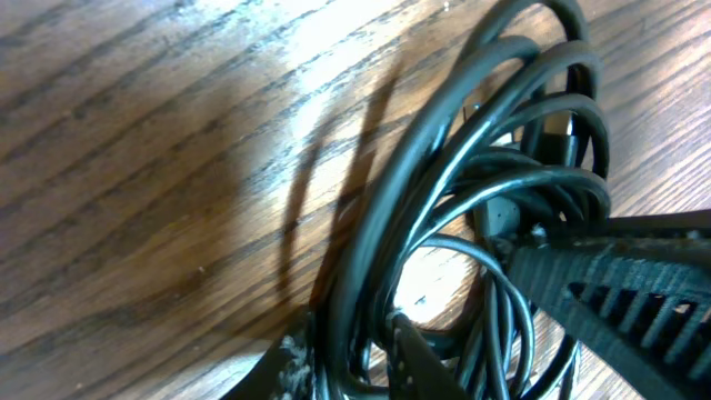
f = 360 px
**distance from camera to pixel column 508, row 166?**
As far as I can tell, pixel column 508, row 166 is 3.8 inches from the camera.

**Estimate the extra distance from the camera to pixel column 500, row 207 compared with pixel column 262, row 163.**
The difference in camera distance, pixel column 500, row 207 minus pixel column 262, row 163, is 0.9 inches.

**Pixel column 69, row 322 is how far from the camera?**
From the lens, pixel column 69, row 322 is about 2.9 inches away.

**Measure pixel column 508, row 166 to pixel column 421, row 73, straight line.**
The straight-line distance between pixel column 508, row 166 and pixel column 421, row 73 is 1.3 inches.

**i need the depth for pixel column 287, row 361**
The camera sees pixel column 287, row 361 at a depth of 2.6 inches.

**Depth of pixel column 421, row 73 from the viewer?**
The estimated depth of pixel column 421, row 73 from the camera is 3.5 inches.

**Please tell me the depth of pixel column 526, row 42 as seen from the camera.**
The z-distance from the camera to pixel column 526, row 42 is 3.6 inches.

**In the actual world, pixel column 262, row 163 is how far from pixel column 500, row 207?**
The direct distance between pixel column 262, row 163 and pixel column 500, row 207 works out to 2.6 inches.

